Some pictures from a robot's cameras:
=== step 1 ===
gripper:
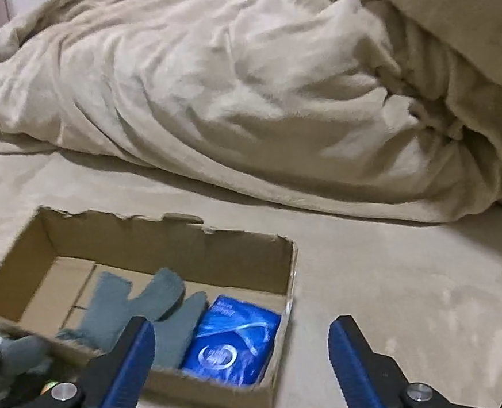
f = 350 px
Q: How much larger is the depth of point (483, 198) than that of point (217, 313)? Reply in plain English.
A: Seen from the camera, point (483, 198) lies further off than point (217, 313) by about 98 mm.
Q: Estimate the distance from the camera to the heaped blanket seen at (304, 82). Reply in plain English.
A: The depth at the heaped blanket seen at (304, 82) is 332 mm.
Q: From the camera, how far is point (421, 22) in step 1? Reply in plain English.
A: Relative to the camera, point (421, 22) in step 1 sits at a depth of 309 mm.
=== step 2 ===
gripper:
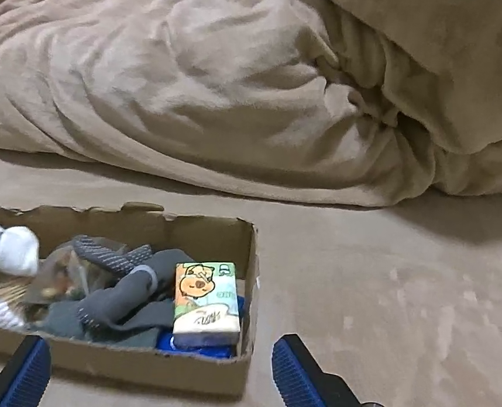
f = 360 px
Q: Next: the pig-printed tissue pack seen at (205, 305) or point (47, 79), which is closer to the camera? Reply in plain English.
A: Of the pig-printed tissue pack seen at (205, 305) and point (47, 79), the one in front from the camera's view is the pig-printed tissue pack seen at (205, 305).
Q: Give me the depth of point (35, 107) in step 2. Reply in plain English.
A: Measured from the camera, point (35, 107) in step 2 is 398 mm away.
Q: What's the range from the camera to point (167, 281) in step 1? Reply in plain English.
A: Point (167, 281) in step 1 appears at a camera distance of 296 mm.
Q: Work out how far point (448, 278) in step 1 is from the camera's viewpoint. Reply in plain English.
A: The estimated depth of point (448, 278) in step 1 from the camera is 317 mm.
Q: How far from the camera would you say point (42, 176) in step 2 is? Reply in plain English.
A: The distance between the lens and point (42, 176) in step 2 is 419 mm.
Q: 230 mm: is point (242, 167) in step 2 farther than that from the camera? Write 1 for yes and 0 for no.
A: 1
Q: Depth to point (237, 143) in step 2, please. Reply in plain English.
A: The range from the camera to point (237, 143) in step 2 is 389 mm.
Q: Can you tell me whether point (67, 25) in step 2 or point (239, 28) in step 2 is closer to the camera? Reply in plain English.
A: Of point (67, 25) in step 2 and point (239, 28) in step 2, the one in front from the camera's view is point (239, 28) in step 2.
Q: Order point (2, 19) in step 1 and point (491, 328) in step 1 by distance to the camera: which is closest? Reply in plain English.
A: In the depth comparison of point (2, 19) in step 1 and point (491, 328) in step 1, the closer one is point (491, 328) in step 1.
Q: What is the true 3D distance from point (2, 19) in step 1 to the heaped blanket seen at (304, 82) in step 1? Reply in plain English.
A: The 3D distance between point (2, 19) in step 1 and the heaped blanket seen at (304, 82) in step 1 comes to 1911 mm.
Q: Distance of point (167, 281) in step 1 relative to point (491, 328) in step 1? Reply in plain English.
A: distance from point (491, 328) in step 1 to point (167, 281) in step 1 is roughly 309 mm
